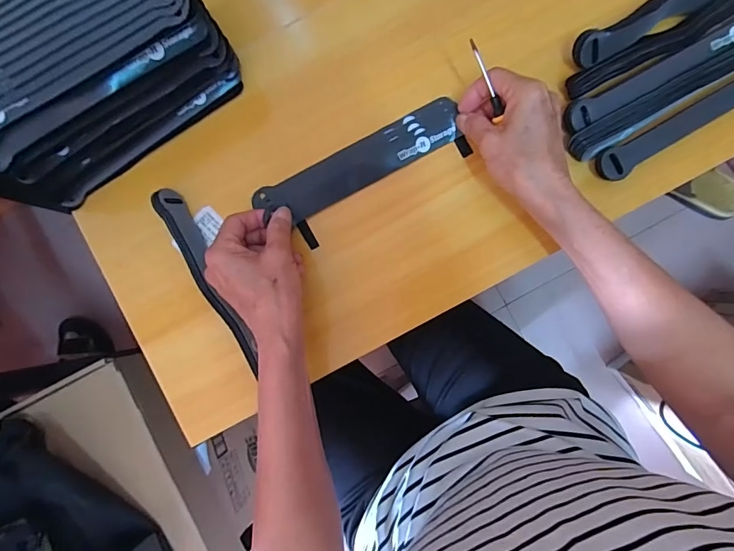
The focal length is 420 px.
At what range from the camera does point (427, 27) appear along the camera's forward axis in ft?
1.265

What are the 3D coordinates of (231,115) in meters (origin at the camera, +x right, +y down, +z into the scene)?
(-0.125, -0.149, 0.407)

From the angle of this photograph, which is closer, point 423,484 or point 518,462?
point 518,462

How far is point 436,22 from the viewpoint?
0.385m

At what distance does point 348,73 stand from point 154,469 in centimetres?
52.3

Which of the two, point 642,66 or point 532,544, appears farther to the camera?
point 642,66

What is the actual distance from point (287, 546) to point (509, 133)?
1.102 ft

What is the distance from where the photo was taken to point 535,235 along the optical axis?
0.363m

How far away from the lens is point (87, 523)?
529 millimetres

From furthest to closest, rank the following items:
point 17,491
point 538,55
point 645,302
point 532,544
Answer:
1. point 17,491
2. point 538,55
3. point 645,302
4. point 532,544

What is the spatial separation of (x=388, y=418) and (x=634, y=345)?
13.21 inches

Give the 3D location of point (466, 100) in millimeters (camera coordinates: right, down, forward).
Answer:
(86, -148, 355)

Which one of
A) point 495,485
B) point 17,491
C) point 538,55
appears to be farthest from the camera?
point 17,491

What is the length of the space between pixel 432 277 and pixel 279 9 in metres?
0.289

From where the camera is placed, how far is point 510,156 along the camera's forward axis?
30.6cm

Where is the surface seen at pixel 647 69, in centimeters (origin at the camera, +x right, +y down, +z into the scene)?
(23.7, -17.3, 34.1)

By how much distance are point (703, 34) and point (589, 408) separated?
14.18 inches

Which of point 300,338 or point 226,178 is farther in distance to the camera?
point 226,178

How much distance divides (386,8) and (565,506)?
0.431m

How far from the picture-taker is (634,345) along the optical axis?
303 mm

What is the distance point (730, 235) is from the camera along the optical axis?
30.84 inches

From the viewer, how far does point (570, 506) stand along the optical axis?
0.246 metres

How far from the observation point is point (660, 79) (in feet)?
1.114
